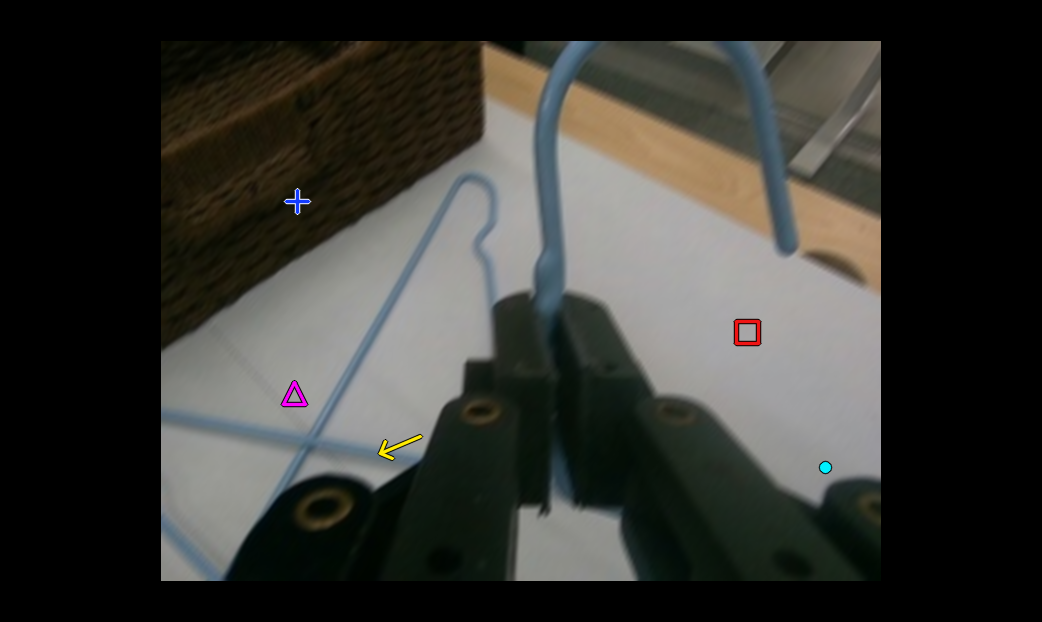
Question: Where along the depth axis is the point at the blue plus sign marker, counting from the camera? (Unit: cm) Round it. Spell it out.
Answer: Thirty centimetres

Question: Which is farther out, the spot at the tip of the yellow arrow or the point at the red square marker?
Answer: The point at the red square marker

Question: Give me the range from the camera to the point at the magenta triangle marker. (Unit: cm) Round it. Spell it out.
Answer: Twenty-seven centimetres

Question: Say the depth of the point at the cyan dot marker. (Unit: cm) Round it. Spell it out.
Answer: Twenty-six centimetres

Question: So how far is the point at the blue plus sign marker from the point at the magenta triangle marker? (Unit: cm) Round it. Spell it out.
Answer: Twelve centimetres

